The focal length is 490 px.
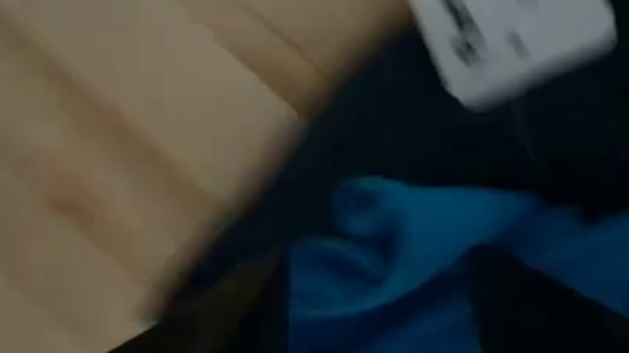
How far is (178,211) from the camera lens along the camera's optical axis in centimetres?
17.3

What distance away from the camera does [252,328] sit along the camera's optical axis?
70 mm

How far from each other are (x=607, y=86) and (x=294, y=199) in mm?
91

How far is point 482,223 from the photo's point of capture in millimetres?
116

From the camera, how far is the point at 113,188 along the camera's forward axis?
17.6cm

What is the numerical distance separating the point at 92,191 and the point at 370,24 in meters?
0.114

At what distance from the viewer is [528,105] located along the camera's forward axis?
4.94 inches

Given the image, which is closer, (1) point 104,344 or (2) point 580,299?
(2) point 580,299

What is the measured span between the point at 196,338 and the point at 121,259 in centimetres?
13.5

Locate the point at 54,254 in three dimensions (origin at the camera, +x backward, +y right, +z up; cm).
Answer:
(-19.2, -10.0, -3.0)

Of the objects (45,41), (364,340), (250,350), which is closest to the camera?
(250,350)

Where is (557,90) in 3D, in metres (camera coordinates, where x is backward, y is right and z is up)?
(-0.124, 0.063, 0.022)

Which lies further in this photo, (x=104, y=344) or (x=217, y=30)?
(x=104, y=344)

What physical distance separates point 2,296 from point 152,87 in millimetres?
120

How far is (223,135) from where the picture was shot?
0.523ft

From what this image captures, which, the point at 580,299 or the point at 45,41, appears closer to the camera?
the point at 580,299

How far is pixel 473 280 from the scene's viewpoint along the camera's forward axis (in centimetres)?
9.9

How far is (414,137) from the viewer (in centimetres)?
13.6

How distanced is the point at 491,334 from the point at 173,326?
0.058m

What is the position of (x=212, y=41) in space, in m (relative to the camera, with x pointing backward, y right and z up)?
(-0.149, -0.030, 0.041)

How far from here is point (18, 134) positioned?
0.176 meters

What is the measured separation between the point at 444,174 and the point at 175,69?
88 mm

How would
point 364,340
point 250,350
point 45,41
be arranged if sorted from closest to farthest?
point 250,350
point 364,340
point 45,41
